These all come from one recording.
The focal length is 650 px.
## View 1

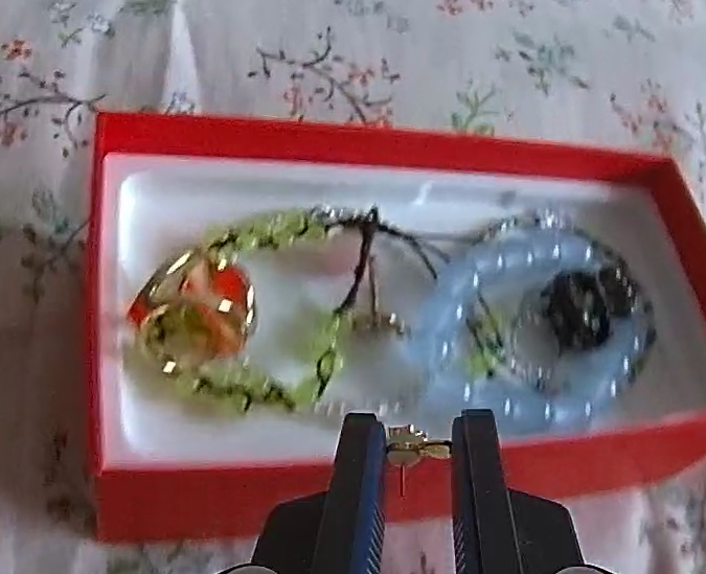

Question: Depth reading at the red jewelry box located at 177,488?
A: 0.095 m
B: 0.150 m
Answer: B: 0.150 m

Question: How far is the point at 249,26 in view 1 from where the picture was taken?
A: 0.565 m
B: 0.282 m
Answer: B: 0.282 m

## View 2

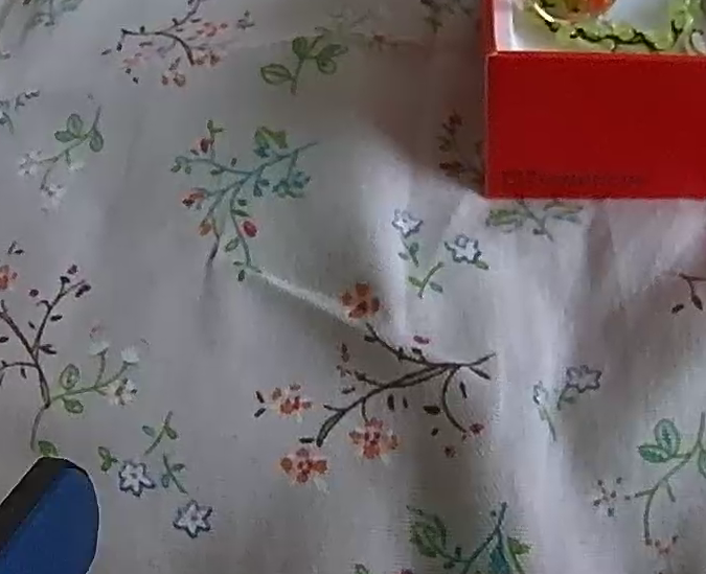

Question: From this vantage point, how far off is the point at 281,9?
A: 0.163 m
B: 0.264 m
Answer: B: 0.264 m

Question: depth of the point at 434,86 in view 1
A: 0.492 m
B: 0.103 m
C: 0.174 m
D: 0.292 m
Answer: D: 0.292 m

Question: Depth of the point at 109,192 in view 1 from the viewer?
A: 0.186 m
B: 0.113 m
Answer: A: 0.186 m

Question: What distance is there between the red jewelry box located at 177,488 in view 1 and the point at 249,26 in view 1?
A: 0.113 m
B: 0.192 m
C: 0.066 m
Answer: B: 0.192 m

